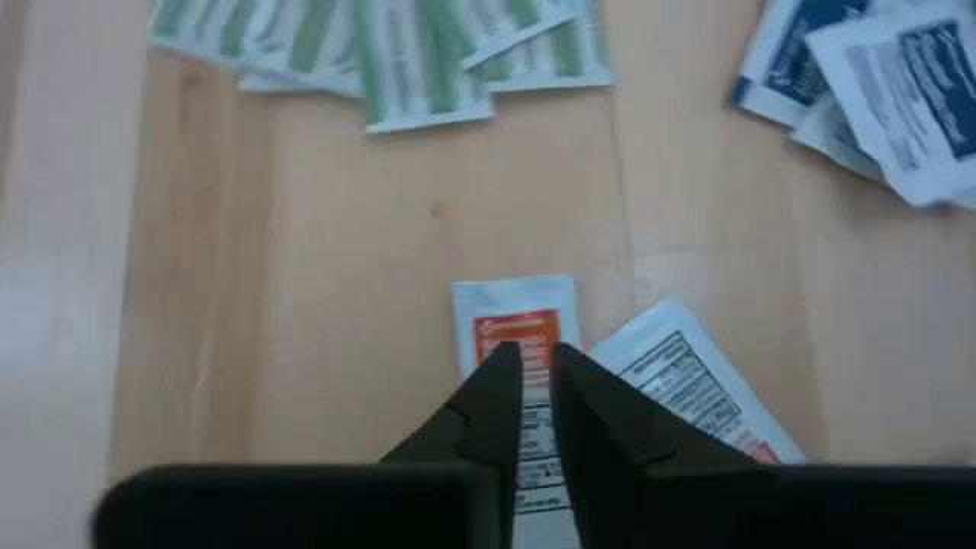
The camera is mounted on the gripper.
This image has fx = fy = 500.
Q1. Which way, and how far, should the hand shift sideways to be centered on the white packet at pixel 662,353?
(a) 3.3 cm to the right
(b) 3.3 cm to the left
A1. (a) 3.3 cm to the right

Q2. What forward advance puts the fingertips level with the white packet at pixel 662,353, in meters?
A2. 0.013 m

